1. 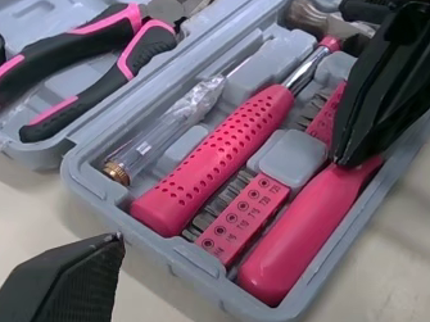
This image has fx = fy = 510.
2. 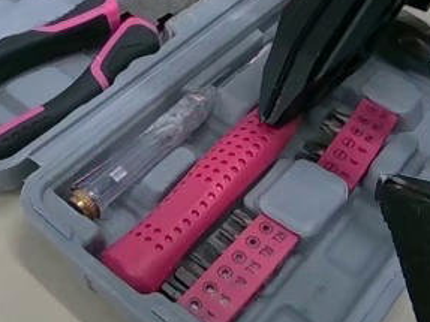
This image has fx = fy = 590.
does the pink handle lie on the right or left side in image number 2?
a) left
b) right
a
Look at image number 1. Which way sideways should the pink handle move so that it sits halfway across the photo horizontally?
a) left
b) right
a
